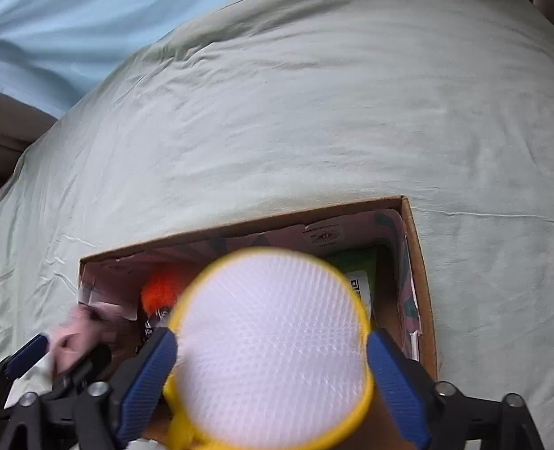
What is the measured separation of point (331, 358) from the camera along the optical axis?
12.3 centimetres

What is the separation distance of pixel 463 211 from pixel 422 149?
7.4cm

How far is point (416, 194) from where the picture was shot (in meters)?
0.24

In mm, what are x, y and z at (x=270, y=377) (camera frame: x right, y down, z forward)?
(-3, 73, 118)

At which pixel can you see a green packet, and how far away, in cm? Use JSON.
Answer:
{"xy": [362, 276], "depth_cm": 21.4}

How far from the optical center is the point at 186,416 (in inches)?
4.38

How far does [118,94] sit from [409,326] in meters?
0.65

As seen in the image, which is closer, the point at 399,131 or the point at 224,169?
the point at 399,131

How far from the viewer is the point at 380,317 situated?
0.22 metres

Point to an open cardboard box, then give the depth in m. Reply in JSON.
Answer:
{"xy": [420, 267], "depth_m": 0.144}

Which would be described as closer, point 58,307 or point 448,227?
point 448,227

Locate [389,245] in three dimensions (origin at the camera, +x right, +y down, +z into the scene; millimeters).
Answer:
(93, 15, 213)

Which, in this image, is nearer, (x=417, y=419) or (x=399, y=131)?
(x=417, y=419)

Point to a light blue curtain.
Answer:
[112,13]

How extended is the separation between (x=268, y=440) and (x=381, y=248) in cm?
17.4

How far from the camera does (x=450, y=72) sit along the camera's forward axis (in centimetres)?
25.7

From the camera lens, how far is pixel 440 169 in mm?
236

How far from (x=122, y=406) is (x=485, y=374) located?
0.887 feet

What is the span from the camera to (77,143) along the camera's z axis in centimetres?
50.5

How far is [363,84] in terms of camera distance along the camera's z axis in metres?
0.29
